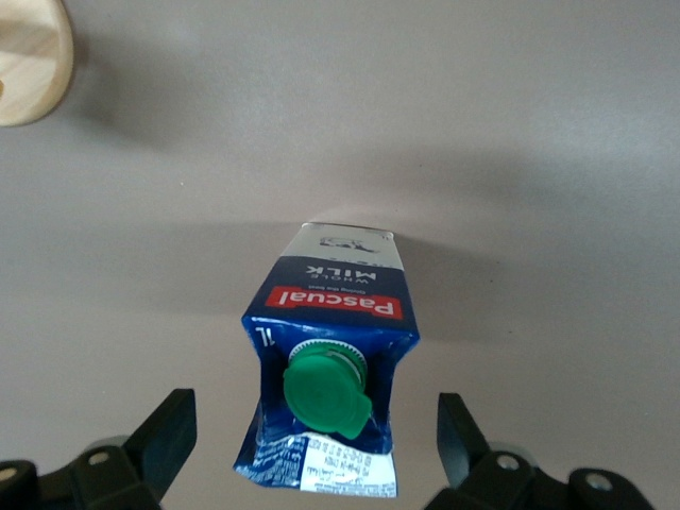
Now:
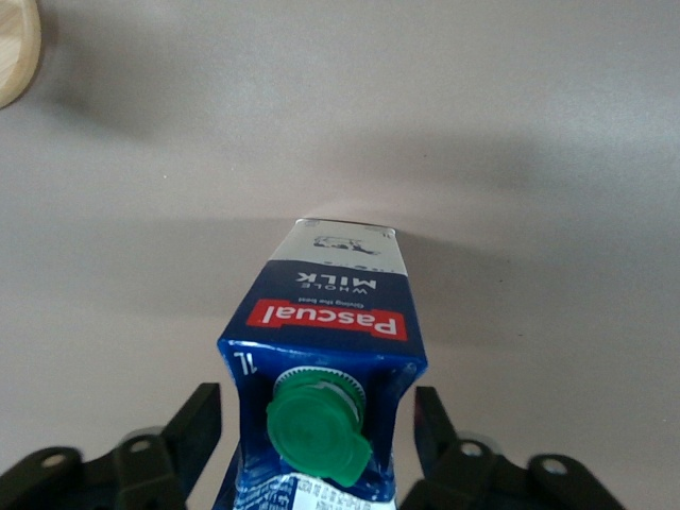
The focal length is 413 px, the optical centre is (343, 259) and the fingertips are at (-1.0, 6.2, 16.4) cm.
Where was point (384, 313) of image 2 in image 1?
[382, 298]
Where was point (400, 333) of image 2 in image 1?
[396, 313]
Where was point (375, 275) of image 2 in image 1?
[375, 269]
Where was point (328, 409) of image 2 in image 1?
[336, 373]
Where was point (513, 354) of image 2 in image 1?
[504, 349]
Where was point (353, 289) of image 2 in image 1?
[355, 279]
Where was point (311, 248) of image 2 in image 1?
[318, 246]
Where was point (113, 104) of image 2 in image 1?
[135, 118]
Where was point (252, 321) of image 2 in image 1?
[270, 302]
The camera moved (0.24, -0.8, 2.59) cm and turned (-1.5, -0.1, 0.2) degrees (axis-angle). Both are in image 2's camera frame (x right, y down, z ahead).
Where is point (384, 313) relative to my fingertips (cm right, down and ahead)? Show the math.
Same point in image 1: (382, 298)
Lens distortion: small
Without the rotation = (382, 298) rotated by (1.5, 0.1, -0.2) degrees = (383, 287)
Disparity in y = 287 - 313 = -26 px
Pixels from centre = 287 - 259 = 28 px
Depth = (focal length · move down - pixels from centre · move ahead) / disparity = (413 · (-0.8) - 28 · 2.59) / (-26) = (-330.4 - 72.52) / (-26) = -402.92 / (-26) = 15.5 cm
Right of the camera = (x - centre x) · depth / focal length = (384 - 343) · 15.5 / 413 = 1.5 cm
Down from the camera = (y - centre y) · depth / focal length = (313 - 259) · 15.5 / 413 = 2.0 cm
From the fingertips = (right, down, depth) - fingertips = (1.5, 2.0, 15.5) - (-1.0, 6.2, 16.4) = (2.5, -4.2, -0.9) cm
Is that point where the fingertips would close? no
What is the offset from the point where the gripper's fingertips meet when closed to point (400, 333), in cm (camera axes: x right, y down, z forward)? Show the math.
Same point in image 1: (396, 313)
Lens distortion: small
Without the rotation = (396, 313) rotated by (1.5, 0.1, -0.2) degrees = (397, 302)
Disparity in y = 302 - 333 = -31 px
Pixels from centre = 302 - 259 = 43 px
Depth = (focal length · move down - pixels from centre · move ahead) / disparity = (413 · (-0.8) - 43 · 2.59) / (-31) = (-330.4 - 111.37) / (-31) = -441.77 / (-31) = 14.3 cm
Right of the camera = (x - centre x) · depth / focal length = (400 - 343) · 14.3 / 413 = 2.0 cm
Down from the camera = (y - centre y) · depth / focal length = (333 - 259) · 14.3 / 413 = 2.6 cm
From the fingertips = (right, down, depth) - fingertips = (2.0, 2.6, 14.3) - (-1.0, 6.2, 16.4) = (3.0, -3.6, -2.1) cm
Is that point where the fingertips would close? no
